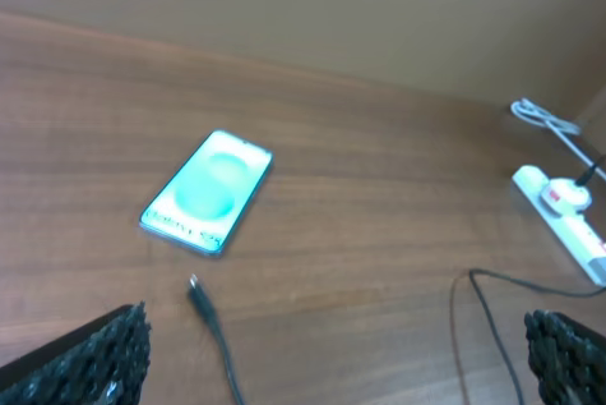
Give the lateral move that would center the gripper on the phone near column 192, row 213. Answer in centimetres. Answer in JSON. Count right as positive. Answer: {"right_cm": -13.0}
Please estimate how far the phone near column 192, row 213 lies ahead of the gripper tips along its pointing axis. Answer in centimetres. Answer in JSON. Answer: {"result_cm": 22.6}
